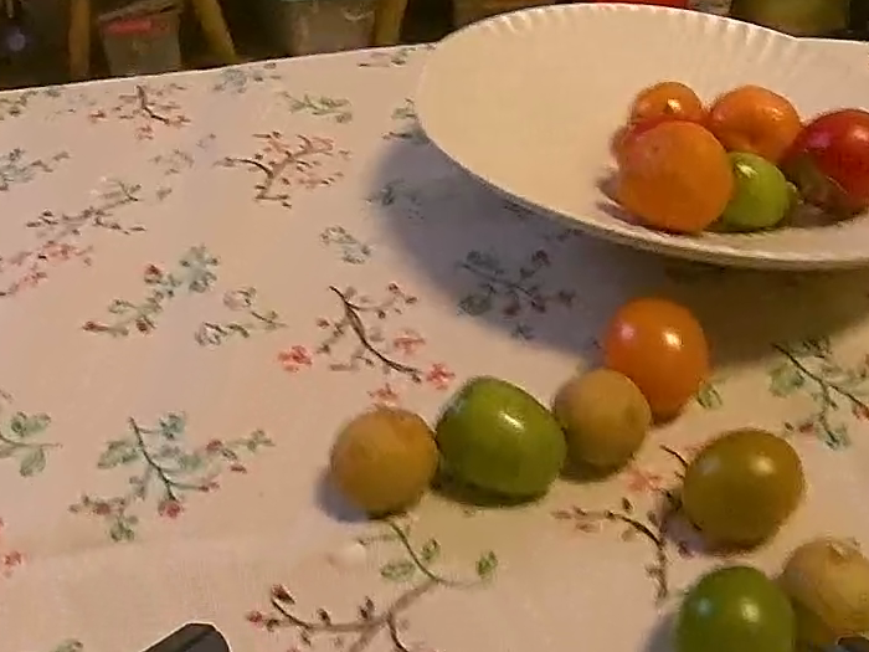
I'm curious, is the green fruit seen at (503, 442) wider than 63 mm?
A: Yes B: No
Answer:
B
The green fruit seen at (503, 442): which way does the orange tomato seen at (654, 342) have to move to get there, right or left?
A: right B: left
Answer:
B
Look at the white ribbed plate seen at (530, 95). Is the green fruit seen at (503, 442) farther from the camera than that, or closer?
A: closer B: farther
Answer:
A
